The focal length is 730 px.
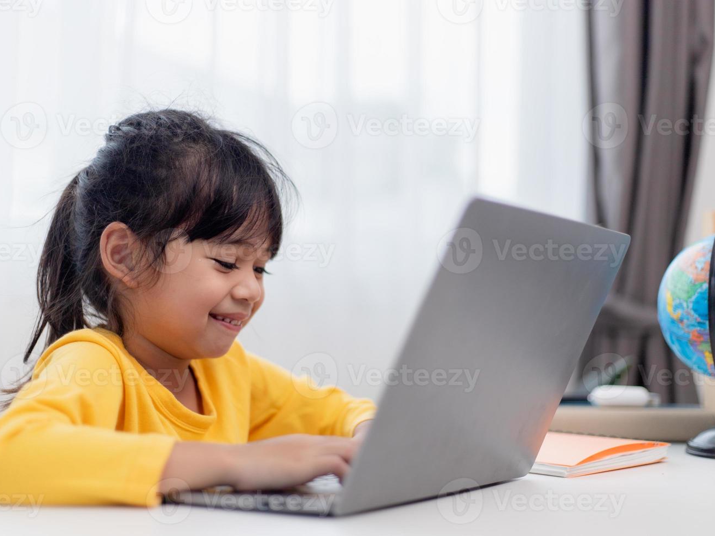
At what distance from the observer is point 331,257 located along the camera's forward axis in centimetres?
169

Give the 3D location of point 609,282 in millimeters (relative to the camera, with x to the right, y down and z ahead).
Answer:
(257, 15, 746)

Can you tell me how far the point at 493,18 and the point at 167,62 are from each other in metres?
0.87

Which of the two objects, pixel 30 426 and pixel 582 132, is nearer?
pixel 30 426

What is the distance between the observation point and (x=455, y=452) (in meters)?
0.63

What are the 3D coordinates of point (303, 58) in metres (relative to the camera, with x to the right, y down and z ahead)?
(-0.12, -0.48, 1.68)

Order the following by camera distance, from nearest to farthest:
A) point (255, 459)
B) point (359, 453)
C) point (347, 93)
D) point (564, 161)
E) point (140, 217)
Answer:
point (359, 453)
point (255, 459)
point (140, 217)
point (347, 93)
point (564, 161)

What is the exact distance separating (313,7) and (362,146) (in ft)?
1.11

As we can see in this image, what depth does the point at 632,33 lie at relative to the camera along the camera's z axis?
76.1 inches

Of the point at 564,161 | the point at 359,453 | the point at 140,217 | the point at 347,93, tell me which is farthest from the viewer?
the point at 564,161

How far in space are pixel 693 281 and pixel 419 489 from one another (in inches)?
22.9

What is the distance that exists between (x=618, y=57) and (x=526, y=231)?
1.57 metres

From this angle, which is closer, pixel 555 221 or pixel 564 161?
pixel 555 221

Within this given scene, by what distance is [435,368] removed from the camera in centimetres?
54

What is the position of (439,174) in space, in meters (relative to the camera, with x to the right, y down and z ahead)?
(0.20, -0.23, 1.81)

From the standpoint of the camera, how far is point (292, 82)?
1.67 metres

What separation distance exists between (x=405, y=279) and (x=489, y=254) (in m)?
1.22

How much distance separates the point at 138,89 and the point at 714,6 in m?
1.51

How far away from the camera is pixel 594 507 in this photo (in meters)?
0.65

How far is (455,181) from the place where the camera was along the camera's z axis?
1.83 meters

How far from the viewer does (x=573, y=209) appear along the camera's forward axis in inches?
80.2

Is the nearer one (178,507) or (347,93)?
(178,507)

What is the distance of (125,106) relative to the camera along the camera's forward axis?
148cm
